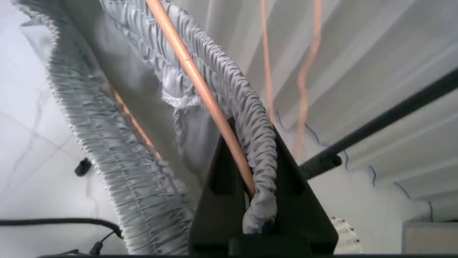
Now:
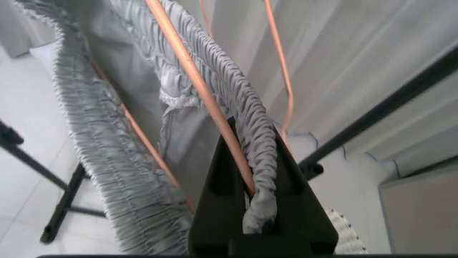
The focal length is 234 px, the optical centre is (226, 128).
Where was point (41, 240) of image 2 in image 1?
[74, 174]
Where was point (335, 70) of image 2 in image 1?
[383, 86]
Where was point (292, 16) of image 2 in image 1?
[350, 20]
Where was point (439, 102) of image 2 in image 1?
out of view
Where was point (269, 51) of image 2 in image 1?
[319, 52]
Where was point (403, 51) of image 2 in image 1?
out of view
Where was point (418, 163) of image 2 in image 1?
out of view
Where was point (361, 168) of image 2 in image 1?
[389, 199]
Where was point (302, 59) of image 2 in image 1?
[351, 66]
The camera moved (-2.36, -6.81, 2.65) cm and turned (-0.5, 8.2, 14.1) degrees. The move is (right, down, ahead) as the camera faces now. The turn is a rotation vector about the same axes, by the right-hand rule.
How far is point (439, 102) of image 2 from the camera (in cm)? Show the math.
Match in image 1: out of view, so can't triangulate
Depth by eye ≈ 94.9 cm
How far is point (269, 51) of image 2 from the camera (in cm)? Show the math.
Match in image 1: (319, 52)
Lens distortion: small
Without the rotation = (319, 52) rotated by (0.5, -8.2, -14.1) degrees = (262, 37)
Parallax in y = 37 - 51 = -14 px
Pixels from centre = 37 - 128 = -91 px
Depth = (focal length × move down - pixels from centre × move ahead) / parallax = (234 × (-6.81) - (-91) × 2.65) / (-14) = (-1593.54 - (-241.15)) / (-14) = -1352.39 / (-14) = 96.6 cm
